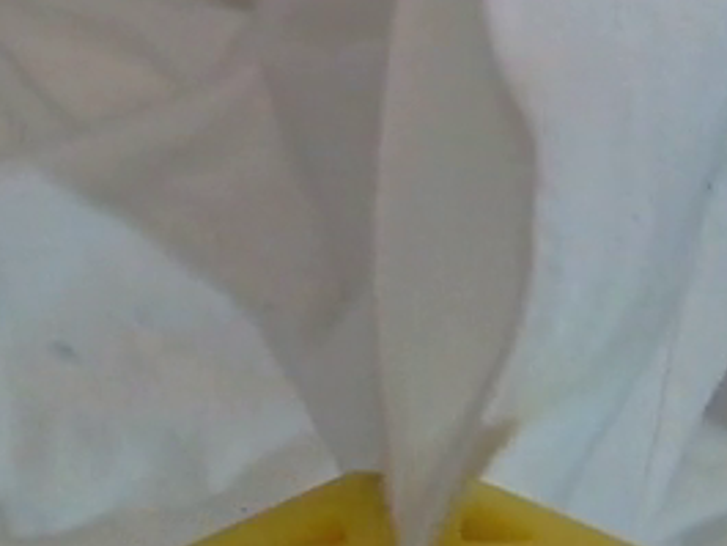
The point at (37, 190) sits 286 millimeters from the camera.
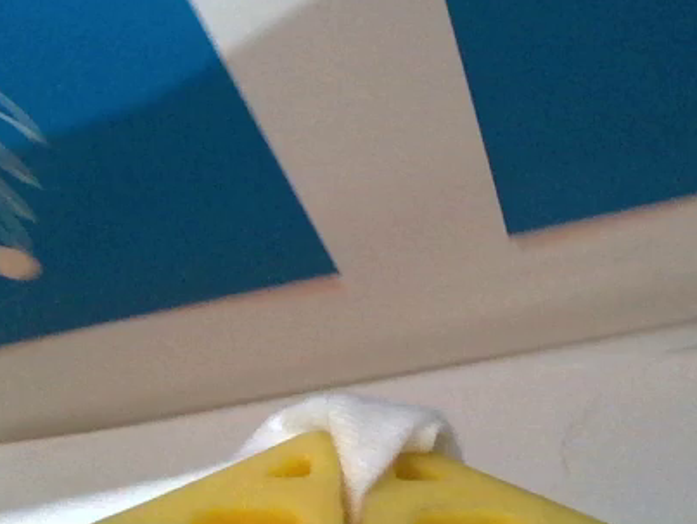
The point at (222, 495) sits 74 millimeters from the camera.
